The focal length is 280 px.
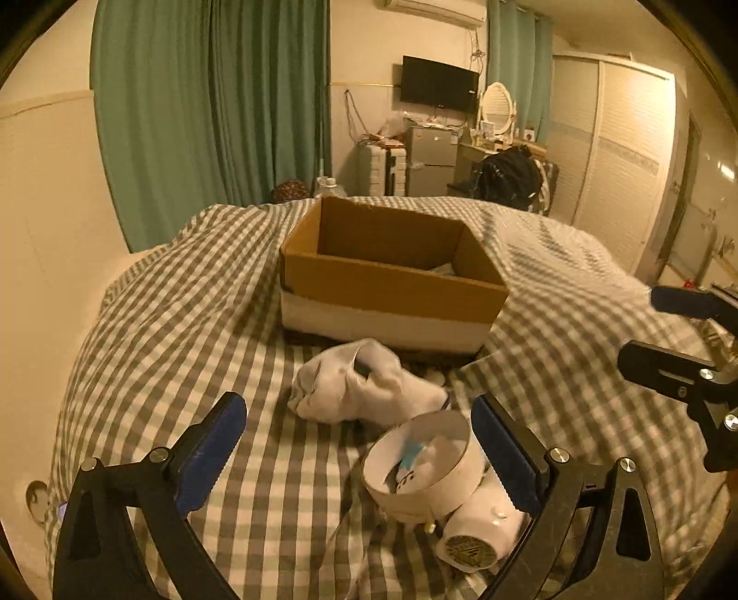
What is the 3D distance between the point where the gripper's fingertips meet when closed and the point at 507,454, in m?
0.075

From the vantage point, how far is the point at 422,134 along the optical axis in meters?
1.709

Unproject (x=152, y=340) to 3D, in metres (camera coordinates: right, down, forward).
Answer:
(-0.182, 0.022, 0.203)

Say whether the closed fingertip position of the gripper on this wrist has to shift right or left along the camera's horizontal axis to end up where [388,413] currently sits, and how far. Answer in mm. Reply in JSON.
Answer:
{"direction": "right", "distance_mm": 22}

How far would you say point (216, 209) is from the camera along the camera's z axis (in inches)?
16.71

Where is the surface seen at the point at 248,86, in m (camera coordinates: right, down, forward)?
(-0.851, -1.786, 1.540)

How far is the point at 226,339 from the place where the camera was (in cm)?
23.8

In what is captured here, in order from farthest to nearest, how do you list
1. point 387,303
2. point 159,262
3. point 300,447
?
point 159,262 > point 387,303 > point 300,447

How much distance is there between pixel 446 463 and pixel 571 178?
3.026 m

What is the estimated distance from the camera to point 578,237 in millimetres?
642

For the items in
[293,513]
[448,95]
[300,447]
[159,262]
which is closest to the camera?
[293,513]

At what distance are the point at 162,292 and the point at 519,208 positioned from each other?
166.0 cm

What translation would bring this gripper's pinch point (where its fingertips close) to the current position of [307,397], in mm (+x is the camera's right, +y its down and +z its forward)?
(-33, 19, 48)

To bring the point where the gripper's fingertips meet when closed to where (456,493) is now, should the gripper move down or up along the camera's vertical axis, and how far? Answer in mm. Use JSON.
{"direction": "down", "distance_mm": 65}

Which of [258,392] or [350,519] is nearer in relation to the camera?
[350,519]

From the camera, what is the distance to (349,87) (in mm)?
1688

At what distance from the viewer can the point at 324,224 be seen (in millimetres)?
389

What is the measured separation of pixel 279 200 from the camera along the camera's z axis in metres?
2.142

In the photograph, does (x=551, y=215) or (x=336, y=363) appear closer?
(x=336, y=363)

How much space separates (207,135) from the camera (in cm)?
156.2

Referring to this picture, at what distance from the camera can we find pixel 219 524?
0.119m

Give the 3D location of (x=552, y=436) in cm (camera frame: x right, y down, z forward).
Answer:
(15.1, 9.4, 16.7)

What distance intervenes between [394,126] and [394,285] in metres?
2.241

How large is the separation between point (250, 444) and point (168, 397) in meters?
0.068

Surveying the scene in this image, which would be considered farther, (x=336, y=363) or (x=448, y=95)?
(x=448, y=95)

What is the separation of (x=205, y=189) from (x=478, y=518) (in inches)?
77.32

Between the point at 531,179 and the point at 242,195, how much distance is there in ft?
7.065
